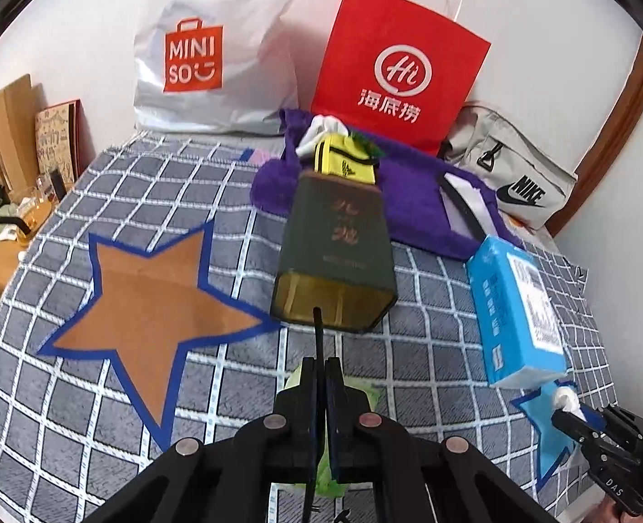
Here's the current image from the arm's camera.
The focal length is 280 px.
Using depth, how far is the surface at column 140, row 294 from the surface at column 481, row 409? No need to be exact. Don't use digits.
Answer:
Thirty-one centimetres.
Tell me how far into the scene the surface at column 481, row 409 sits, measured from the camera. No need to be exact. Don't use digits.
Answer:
Twenty centimetres.
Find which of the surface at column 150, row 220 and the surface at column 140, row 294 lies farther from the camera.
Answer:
The surface at column 150, row 220.
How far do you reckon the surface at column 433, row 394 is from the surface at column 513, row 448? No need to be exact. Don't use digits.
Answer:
Eleven centimetres.
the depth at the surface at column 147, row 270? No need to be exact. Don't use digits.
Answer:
Twenty centimetres.
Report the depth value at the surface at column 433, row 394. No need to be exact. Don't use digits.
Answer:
Twenty centimetres.
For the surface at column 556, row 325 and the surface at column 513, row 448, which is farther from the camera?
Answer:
The surface at column 556, row 325.
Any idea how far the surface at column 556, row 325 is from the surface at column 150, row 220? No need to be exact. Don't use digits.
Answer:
Forty-three centimetres.
